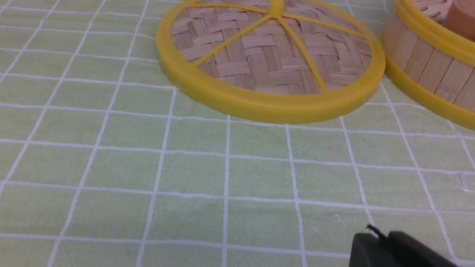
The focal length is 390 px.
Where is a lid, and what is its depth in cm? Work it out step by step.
Position in the image: (284, 48)
Endpoints: (161, 61), (384, 61)
Apparent size = 384 − 161 = 223 px
True size ≈ 20.7 cm
Depth = focal length × true size / apparent size = 390 × 20.7 / 223 = 36.2 cm
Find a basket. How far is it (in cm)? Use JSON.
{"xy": [445, 70], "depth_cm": 32.9}
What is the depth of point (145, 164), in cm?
27.6
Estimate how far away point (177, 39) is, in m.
0.36
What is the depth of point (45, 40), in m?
0.38
